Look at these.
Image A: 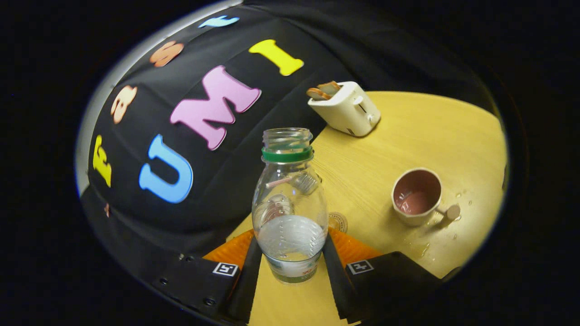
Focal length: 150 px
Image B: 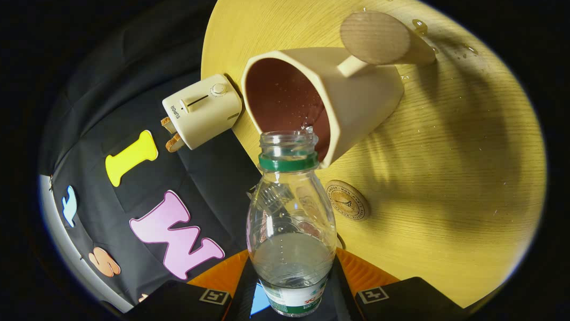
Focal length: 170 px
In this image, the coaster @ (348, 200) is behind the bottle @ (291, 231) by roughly 184 mm.
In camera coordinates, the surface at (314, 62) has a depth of 69 mm.
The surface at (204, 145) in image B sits 659 mm from the camera.
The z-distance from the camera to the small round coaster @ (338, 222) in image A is 309 mm.
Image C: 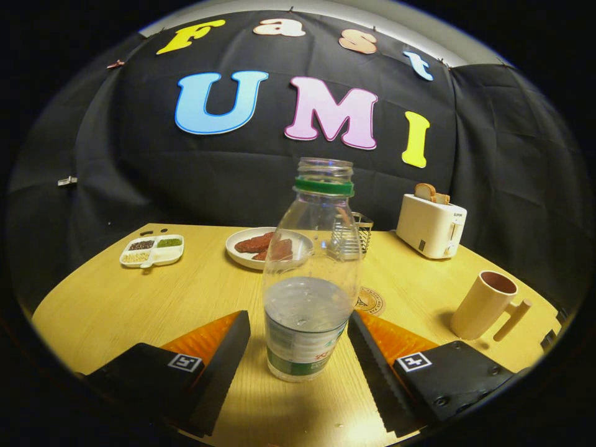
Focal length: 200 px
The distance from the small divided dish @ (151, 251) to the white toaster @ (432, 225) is 667 mm.
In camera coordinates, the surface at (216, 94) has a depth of 487 mm.
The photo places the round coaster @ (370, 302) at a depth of 278 mm.
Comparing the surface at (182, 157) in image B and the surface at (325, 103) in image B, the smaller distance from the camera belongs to the surface at (325, 103) in image B.
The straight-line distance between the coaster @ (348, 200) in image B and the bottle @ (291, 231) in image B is 213 mm.
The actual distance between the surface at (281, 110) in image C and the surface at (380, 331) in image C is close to 687 mm.
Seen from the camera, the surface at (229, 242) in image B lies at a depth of 574 mm.
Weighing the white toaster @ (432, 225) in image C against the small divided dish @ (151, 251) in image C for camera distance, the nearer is the small divided dish.
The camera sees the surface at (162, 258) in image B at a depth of 479 mm.
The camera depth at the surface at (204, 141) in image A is 539 mm.
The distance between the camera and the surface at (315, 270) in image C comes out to 96 mm.
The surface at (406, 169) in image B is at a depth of 152 mm.
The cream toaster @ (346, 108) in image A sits 358 mm from the camera.
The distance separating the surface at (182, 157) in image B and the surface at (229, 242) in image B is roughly 430 mm.
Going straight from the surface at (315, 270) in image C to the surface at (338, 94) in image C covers 777 mm.
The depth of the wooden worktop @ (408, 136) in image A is 300 mm.
